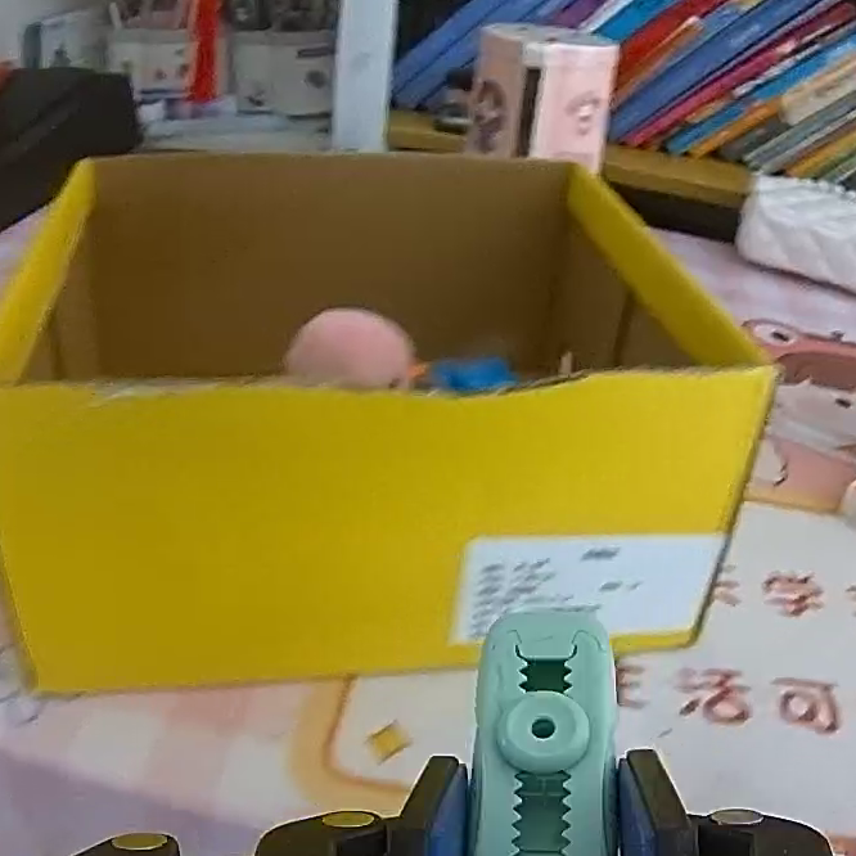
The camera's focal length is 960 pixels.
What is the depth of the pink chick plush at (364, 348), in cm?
34.8
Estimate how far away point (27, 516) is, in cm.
24.0
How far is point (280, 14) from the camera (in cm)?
81.4
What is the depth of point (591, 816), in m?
0.127
